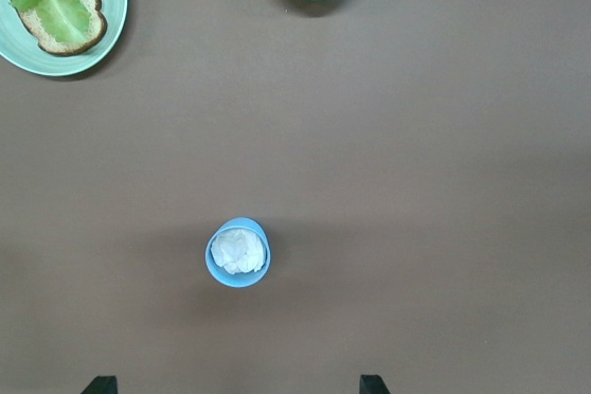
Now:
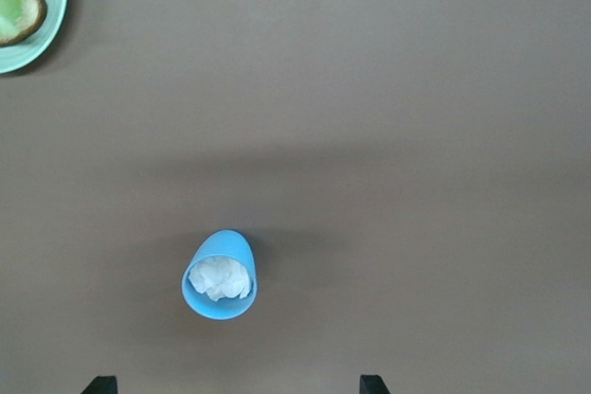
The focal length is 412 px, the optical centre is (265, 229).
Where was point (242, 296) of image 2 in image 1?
[256, 269]
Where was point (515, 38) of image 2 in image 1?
[488, 60]
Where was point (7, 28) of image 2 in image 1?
[79, 36]
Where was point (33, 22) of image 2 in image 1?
[95, 36]
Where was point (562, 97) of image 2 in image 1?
[531, 110]
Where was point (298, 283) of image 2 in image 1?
[304, 270]
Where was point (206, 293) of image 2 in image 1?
[223, 268]
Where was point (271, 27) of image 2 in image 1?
[287, 46]
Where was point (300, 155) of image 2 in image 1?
[309, 153]
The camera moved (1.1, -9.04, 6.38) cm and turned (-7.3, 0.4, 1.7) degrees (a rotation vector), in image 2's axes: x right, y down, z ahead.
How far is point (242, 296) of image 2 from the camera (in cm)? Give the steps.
In image 1: (256, 269)
Lens distortion: small
Corrected for the turn = (256, 269) rotated by (7.3, -0.4, -1.7) degrees = (254, 217)
Disparity in y = 217 - 296 = -79 px
Pixels from centre = 217 - 229 = -12 px
Depth = (focal length * move down - pixels from centre * move ahead) / disparity = (412 * (-9.04) - (-12) * 6.38) / (-79) = (-3724.48 - (-76.56)) / (-79) = -3647.92 / (-79) = 46.2 cm
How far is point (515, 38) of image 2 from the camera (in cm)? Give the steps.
In image 1: (488, 60)
Lens distortion: small
Corrected for the turn = (488, 60) rotated by (7.3, -0.4, -1.7) degrees = (492, -11)
Disparity in y = -11 - 38 = -49 px
Pixels from centre = -11 - 229 = -240 px
Depth = (focal length * move down - pixels from centre * move ahead) / disparity = (412 * (-9.04) - (-240) * 6.38) / (-49) = (-3724.48 - (-1531.2)) / (-49) = -2193.28 / (-49) = 44.8 cm
